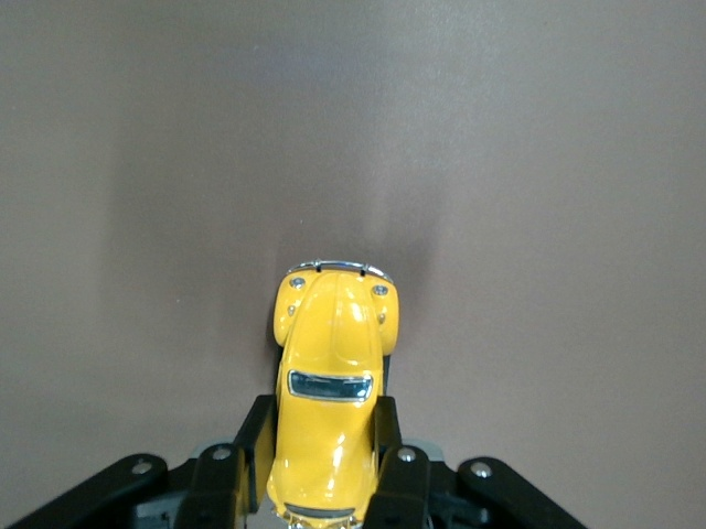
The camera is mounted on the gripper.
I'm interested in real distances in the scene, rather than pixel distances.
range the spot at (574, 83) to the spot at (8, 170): 238 mm
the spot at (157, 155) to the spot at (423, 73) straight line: 116 mm
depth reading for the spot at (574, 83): 185 mm
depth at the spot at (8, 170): 169 mm
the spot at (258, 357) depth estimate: 179 mm
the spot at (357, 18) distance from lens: 177 mm
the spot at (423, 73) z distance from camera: 180 mm
